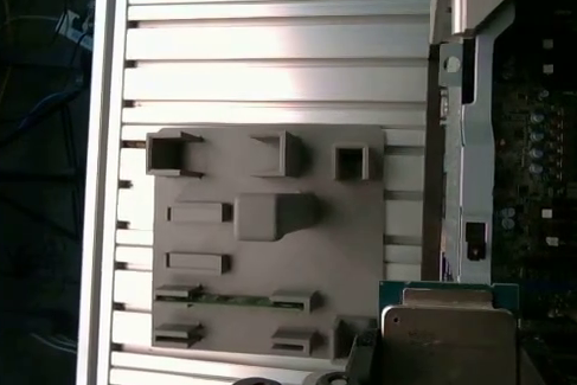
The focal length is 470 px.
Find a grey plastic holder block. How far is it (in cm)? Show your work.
Position in the image: (277, 273)
Edge pixels: (154, 242), (383, 242)
Size in pixels = 383 − 154 = 229 px
True size ≈ 21.3 cm
Depth = focal length × true size ÷ size in pixels = 470 × 21.3 ÷ 229 = 43.7 cm
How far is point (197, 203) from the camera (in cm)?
42.6
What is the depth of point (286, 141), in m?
0.389
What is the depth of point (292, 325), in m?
0.415
